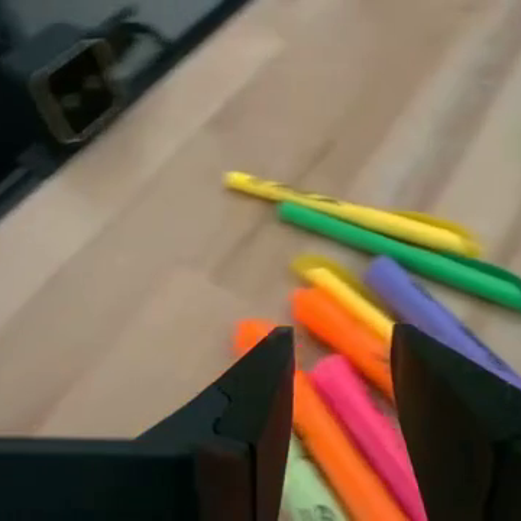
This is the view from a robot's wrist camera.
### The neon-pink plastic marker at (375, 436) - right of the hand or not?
Yep.

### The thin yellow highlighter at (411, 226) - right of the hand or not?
Yep.

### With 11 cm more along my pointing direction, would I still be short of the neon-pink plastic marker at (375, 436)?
Nope.

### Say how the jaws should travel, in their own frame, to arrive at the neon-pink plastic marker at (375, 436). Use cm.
2.3 cm right / 7.6 cm down / 5.6 cm forward.

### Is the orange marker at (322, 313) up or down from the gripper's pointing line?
Down.

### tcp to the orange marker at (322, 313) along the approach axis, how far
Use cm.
9.3 cm.

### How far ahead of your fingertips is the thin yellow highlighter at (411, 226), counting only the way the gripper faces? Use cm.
12.8 cm.

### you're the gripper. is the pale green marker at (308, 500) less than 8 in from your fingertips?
Yep.

